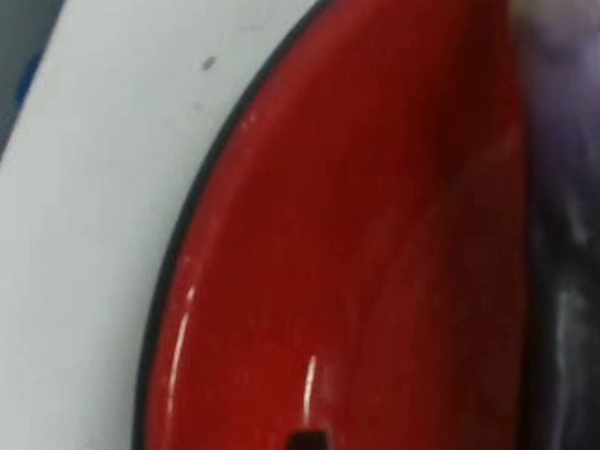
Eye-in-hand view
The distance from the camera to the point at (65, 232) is 234 millimeters.
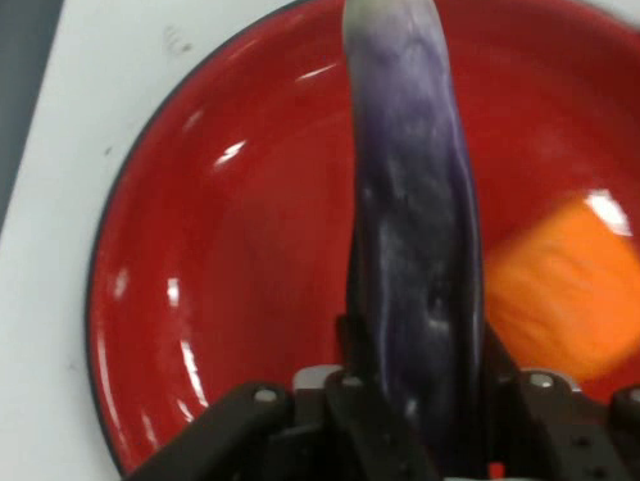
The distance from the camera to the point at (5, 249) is 312 millimeters.
